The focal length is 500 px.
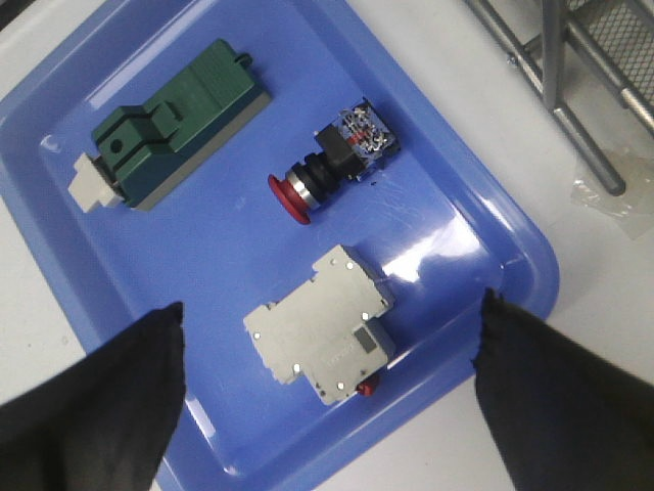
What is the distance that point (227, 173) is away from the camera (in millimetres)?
337

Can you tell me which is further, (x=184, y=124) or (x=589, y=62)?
(x=184, y=124)

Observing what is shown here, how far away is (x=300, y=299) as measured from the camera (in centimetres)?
27.8

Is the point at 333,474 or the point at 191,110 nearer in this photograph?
the point at 333,474

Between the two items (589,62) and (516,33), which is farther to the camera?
(516,33)

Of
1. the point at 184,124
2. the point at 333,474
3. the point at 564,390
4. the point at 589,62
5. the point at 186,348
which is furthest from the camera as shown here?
the point at 186,348

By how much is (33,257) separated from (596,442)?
14.11 inches

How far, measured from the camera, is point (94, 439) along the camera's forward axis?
74mm

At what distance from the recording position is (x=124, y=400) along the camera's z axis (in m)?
0.083

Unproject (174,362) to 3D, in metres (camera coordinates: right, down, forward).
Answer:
(-0.032, 0.029, 0.104)

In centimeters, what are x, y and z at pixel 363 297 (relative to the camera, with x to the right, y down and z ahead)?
(1.9, 4.0, 27.0)

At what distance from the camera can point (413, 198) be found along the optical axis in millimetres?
303

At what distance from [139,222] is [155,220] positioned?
0.013 m

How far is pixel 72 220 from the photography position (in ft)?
1.189

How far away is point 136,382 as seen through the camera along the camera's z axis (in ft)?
0.285

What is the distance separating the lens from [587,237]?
0.919ft

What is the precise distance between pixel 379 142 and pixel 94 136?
17.6 cm

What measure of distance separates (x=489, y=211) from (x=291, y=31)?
0.583ft

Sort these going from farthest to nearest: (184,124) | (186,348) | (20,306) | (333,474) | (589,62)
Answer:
(20,306) > (186,348) > (184,124) > (333,474) > (589,62)

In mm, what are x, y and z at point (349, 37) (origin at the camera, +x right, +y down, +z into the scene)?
(13, -109, 296)

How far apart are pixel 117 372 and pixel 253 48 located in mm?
297

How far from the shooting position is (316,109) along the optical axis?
324 millimetres

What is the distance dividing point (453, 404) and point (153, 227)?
0.225m
